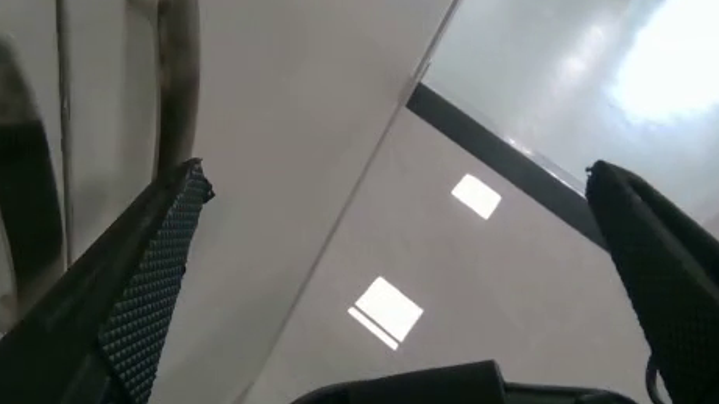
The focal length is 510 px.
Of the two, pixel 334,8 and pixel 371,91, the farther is pixel 371,91.
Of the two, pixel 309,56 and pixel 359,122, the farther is pixel 359,122.
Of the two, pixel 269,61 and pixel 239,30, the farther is pixel 269,61.
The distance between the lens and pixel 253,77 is 19.0 cm.
